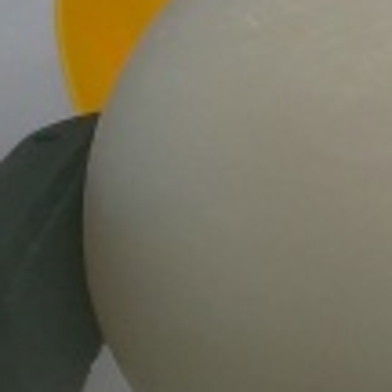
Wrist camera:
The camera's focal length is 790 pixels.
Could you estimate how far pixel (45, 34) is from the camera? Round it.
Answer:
In this image, the depth of pixel (45, 34) is roughly 21 centimeters.
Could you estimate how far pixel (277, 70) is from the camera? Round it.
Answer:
In this image, the depth of pixel (277, 70) is roughly 7 centimeters.
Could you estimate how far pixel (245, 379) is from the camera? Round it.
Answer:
In this image, the depth of pixel (245, 379) is roughly 7 centimeters.
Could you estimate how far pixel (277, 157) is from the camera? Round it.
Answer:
In this image, the depth of pixel (277, 157) is roughly 7 centimeters.
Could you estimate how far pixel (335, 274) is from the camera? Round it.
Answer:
In this image, the depth of pixel (335, 274) is roughly 7 centimeters.
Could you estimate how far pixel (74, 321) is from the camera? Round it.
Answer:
In this image, the depth of pixel (74, 321) is roughly 8 centimeters.
